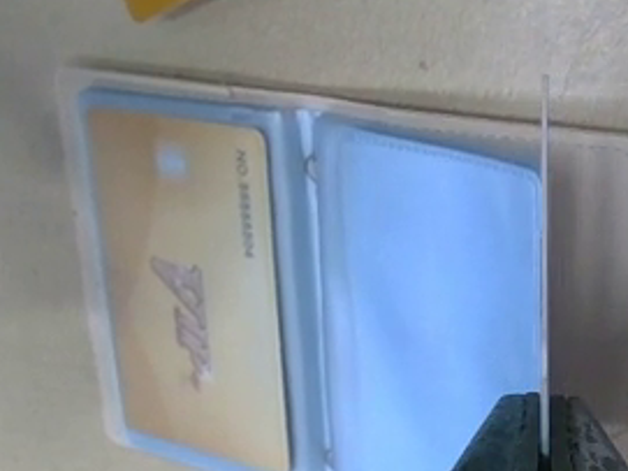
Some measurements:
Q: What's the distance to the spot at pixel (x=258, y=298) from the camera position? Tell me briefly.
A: Roughly 24.0 centimetres.
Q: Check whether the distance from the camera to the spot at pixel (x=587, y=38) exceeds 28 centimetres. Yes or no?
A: No.
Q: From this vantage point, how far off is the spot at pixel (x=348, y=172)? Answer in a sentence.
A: The camera is 21.7 centimetres from the spot at pixel (x=348, y=172).
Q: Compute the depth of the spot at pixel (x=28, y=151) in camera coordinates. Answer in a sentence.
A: The camera is 29.5 centimetres from the spot at pixel (x=28, y=151).
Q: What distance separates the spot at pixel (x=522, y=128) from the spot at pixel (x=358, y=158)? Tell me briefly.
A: Around 3.8 centimetres.
